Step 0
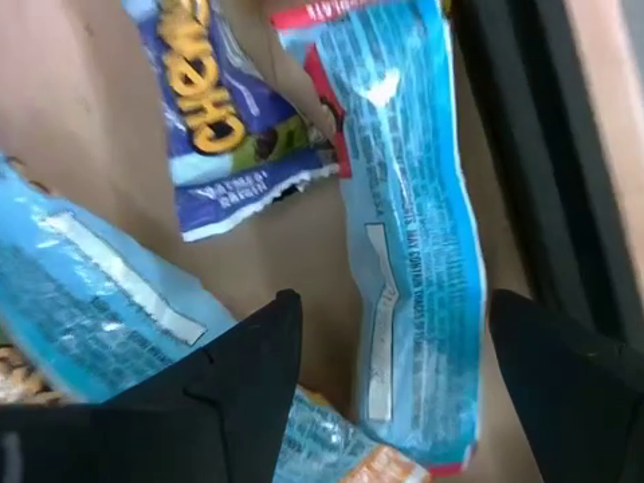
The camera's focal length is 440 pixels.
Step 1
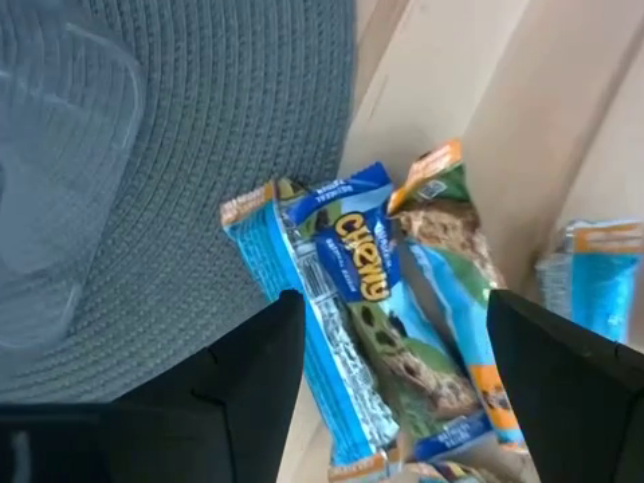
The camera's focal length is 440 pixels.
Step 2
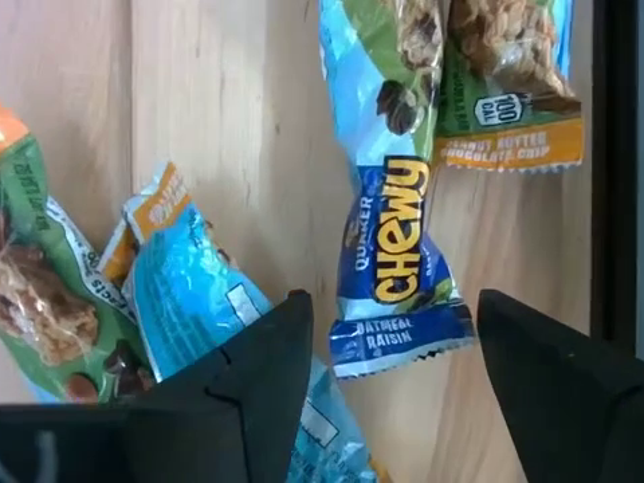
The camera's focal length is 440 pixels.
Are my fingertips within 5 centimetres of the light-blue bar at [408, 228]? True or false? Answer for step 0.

True

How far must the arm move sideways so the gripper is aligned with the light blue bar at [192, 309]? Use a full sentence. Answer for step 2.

The horizontal offset in the image from the tool tip to the light blue bar at [192, 309] is 4.9 centimetres left.

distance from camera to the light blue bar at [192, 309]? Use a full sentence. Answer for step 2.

The light blue bar at [192, 309] sits 9.8 centimetres from the camera.

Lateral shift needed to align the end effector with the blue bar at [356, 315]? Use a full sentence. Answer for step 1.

The side offset from the fingertips to the blue bar at [356, 315] works out to 1.4 centimetres left.

